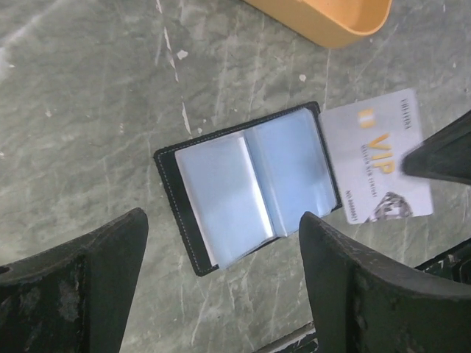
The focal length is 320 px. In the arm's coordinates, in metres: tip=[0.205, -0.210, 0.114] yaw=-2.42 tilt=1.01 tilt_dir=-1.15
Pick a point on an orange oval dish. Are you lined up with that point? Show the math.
Orange oval dish: at (334, 22)
Going straight down, the gripper lands at: (171, 206)
Offset right in the image ≈ 0.115 m
Offset up in the image ≈ 0.148 m
Image right, in the arm's axes = (cos(yaw), sin(yaw)) = (cos(-2.42), sin(-2.42)) = (-0.751, -0.661)
Image up, in the arm's axes = (-sin(yaw), cos(yaw)) = (0.661, -0.751)
Move = offset right × image right + offset up × image up = 0.115 × (-0.751, -0.661) + 0.148 × (0.661, -0.751) = (0.011, -0.187) m
Target = tip + move = (0.205, -0.210) + (0.011, -0.187) = (0.216, -0.397) m
Length of the move = √(0.011² + (-0.187)²) = 0.187 m
Lined up (within 0.02 m)? 0.187 ≥ 0.02, so no
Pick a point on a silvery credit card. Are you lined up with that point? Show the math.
Silvery credit card: at (372, 128)
Going straight down, the gripper lands at: (171, 206)
Offset right in the image ≈ 0.099 m
Offset up in the image ≈ 0.052 m
Image right, in the arm's axes = (cos(yaw), sin(yaw)) = (cos(-2.42), sin(-2.42)) = (-0.751, -0.661)
Image up, in the arm's axes = (-sin(yaw), cos(yaw)) = (0.661, -0.751)
Move = offset right × image right + offset up × image up = 0.099 × (-0.751, -0.661) + 0.052 × (0.661, -0.751) = (-0.040, -0.104) m
Target = tip + move = (0.205, -0.210) + (-0.040, -0.104) = (0.165, -0.314) m
Length of the move = √((-0.040)² + (-0.104)²) = 0.111 m
Lined up (within 0.02 m)? 0.111 ≥ 0.02, so no
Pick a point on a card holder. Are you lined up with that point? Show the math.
Card holder: at (246, 176)
Going straight down, the gripper lands at: (171, 206)
Offset right in the image ≈ 0.059 m
Offset up in the image ≈ 0.025 m
Image right, in the arm's axes = (cos(yaw), sin(yaw)) = (cos(-2.42), sin(-2.42)) = (-0.751, -0.661)
Image up, in the arm's axes = (-sin(yaw), cos(yaw)) = (0.661, -0.751)
Move = offset right × image right + offset up × image up = 0.059 × (-0.751, -0.661) + 0.025 × (0.661, -0.751) = (-0.028, -0.058) m
Target = tip + move = (0.205, -0.210) + (-0.028, -0.058) = (0.177, -0.268) m
Length of the move = √((-0.028)² + (-0.058)²) = 0.064 m
Lined up (within 0.02 m)? 0.064 ≥ 0.02, so no
